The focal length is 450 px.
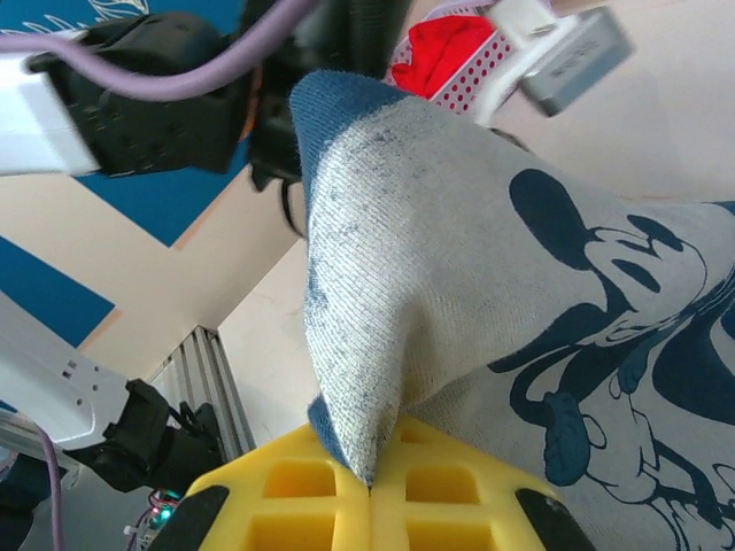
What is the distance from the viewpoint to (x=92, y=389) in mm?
401

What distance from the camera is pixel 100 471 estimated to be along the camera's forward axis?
42.3cm

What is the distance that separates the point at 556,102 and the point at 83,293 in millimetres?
706

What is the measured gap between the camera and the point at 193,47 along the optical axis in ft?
0.67

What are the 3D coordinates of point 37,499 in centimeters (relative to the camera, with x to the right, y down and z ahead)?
(-52.5, 36.0, 71.6)

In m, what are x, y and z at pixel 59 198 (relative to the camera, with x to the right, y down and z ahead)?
(-0.425, -0.108, 0.620)

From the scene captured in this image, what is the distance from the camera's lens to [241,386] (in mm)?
578

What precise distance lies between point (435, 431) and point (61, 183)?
701mm

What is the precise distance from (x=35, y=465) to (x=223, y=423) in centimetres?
38.6

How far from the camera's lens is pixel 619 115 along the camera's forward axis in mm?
441

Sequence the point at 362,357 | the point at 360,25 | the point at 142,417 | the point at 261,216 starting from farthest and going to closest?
the point at 261,216 → the point at 142,417 → the point at 360,25 → the point at 362,357

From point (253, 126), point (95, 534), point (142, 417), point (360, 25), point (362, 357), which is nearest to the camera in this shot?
point (362, 357)

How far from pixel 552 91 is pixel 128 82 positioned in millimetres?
185

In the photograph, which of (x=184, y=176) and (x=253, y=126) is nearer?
(x=253, y=126)

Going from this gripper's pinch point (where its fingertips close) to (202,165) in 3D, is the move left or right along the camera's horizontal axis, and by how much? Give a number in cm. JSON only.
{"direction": "left", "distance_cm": 7.8}

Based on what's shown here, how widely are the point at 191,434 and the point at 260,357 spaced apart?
12.3 centimetres

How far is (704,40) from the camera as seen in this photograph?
0.43m

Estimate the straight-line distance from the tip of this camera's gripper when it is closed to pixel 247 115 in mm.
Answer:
169

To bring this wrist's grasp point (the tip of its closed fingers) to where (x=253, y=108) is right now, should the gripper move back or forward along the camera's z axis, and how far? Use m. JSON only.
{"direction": "forward", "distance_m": 0.121}

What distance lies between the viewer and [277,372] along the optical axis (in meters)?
0.55

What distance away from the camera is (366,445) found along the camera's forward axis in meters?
0.07

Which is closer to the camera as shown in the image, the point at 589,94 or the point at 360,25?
the point at 360,25

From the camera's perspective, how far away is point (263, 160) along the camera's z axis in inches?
9.16

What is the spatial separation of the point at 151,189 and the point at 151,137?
516 millimetres

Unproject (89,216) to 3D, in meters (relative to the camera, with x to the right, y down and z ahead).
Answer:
(-0.397, -0.085, 0.644)

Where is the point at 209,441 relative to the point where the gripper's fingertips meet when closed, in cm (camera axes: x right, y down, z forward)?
(-18.1, 15.8, 42.5)
